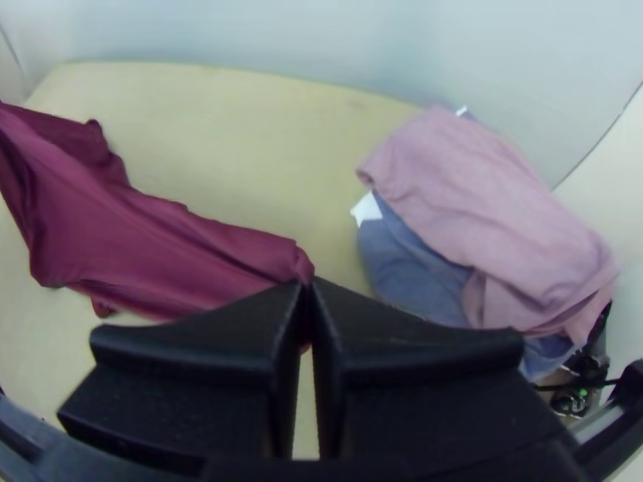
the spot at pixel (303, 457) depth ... 0.28 m
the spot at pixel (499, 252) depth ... 0.23 m
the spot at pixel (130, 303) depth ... 0.30 m
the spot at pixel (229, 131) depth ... 0.45 m
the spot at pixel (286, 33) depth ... 0.48 m
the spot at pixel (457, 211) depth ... 0.27 m
